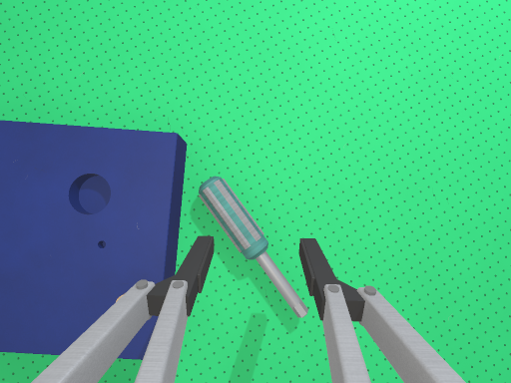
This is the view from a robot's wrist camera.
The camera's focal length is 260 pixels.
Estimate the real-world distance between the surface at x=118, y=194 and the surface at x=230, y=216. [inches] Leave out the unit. 3.1
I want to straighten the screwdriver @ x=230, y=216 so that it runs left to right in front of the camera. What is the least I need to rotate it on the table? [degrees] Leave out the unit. 54
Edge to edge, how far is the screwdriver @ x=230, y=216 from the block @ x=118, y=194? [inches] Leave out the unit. 0.6
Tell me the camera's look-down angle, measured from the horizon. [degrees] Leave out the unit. 85
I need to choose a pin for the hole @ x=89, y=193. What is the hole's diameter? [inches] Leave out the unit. 1.1
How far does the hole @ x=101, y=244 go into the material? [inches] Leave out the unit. 0.2
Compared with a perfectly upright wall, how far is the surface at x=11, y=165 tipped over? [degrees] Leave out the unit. 90
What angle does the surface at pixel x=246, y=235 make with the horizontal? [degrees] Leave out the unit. 6
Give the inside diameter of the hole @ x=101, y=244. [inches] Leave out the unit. 0.2
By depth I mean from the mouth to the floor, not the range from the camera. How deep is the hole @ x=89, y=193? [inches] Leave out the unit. 0.4
